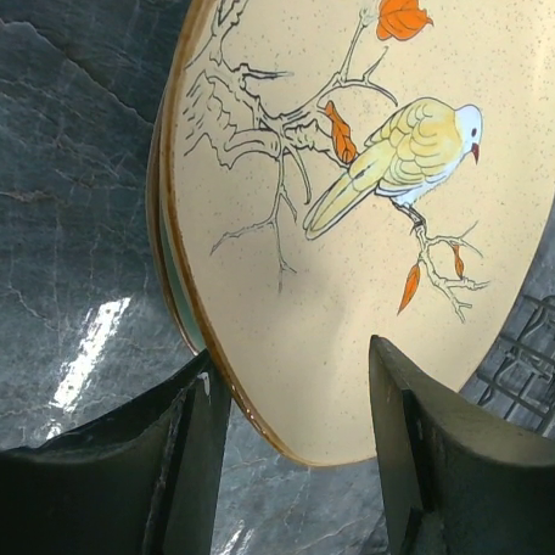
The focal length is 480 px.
Going 100 mm along the direction the fingers point: short of the bird at 414,152 still? (Y/N) N.
Tell me the along-axis distance from the gripper's tips to the wider pale plate at 363,146. The fingertips would draw level with the wider pale plate at 363,146 after a forward move of 64 mm.
Left or right: which way must the jaws travel to line up with the bird at 414,152? To line up with the bird at 414,152, the gripper must shift right.
